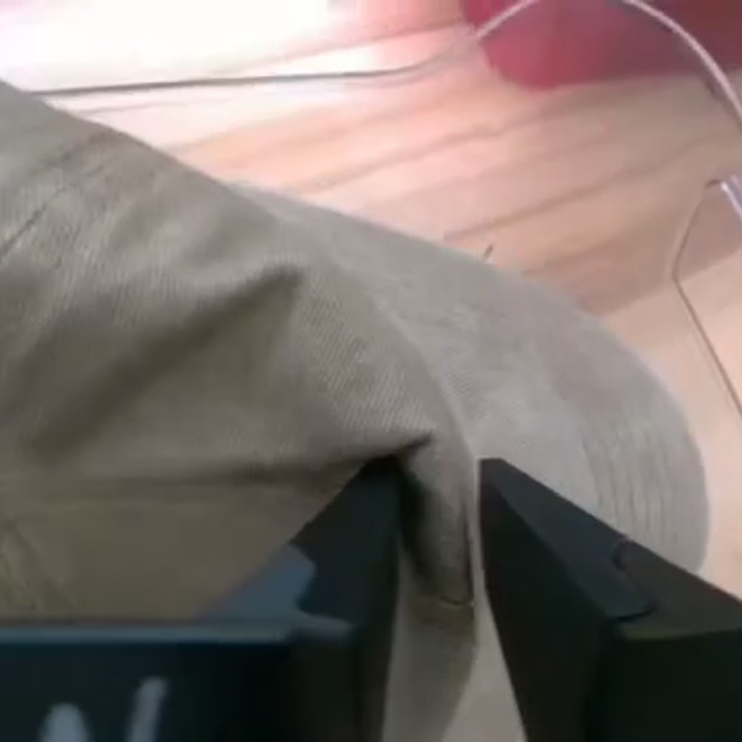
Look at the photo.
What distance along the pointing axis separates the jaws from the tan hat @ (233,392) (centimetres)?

0.6 cm

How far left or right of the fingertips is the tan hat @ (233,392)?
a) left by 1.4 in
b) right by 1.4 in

a) left by 1.4 in

